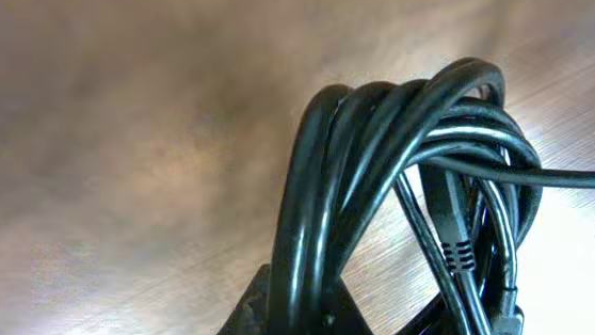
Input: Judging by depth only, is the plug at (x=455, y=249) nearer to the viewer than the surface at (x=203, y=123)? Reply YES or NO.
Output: YES
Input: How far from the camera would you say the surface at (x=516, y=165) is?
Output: Its depth is about 4.5 inches.
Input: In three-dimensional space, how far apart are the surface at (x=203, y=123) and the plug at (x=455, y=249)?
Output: About 4.8 inches apart.
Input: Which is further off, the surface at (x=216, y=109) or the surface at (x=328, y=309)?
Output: The surface at (x=216, y=109), I'd say.
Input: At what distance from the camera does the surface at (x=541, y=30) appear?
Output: It's 7.7 inches away.
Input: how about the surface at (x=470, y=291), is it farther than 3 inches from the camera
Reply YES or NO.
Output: YES
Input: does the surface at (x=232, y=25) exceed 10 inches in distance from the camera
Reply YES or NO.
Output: NO
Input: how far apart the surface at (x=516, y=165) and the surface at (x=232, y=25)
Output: My estimate is 5.2 inches.
